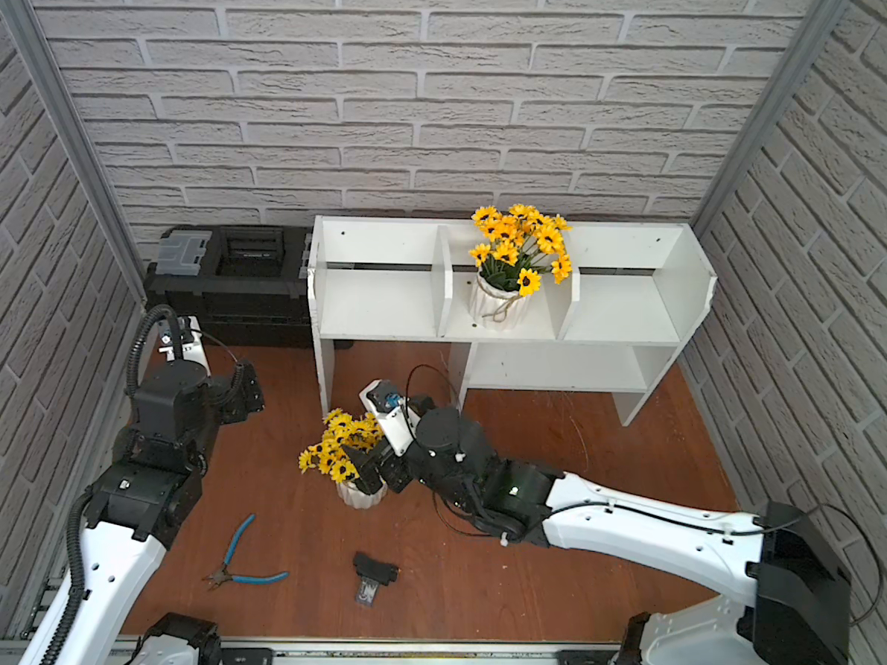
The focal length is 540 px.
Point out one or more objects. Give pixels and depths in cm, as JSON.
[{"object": "small black gadget", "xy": [372, 576], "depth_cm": 83.5}, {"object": "white wooden shelf unit", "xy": [631, 293], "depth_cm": 90.2}, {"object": "blue handled pliers", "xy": [223, 576], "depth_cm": 84.0}, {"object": "black plastic toolbox", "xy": [237, 285], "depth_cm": 101.0}]
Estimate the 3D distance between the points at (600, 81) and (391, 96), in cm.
35.2
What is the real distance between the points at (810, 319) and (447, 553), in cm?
67.4
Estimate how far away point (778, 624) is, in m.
0.424
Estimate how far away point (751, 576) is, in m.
0.431
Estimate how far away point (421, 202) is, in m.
1.099
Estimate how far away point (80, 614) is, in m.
0.431
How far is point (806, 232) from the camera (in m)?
0.850
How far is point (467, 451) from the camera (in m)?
0.538
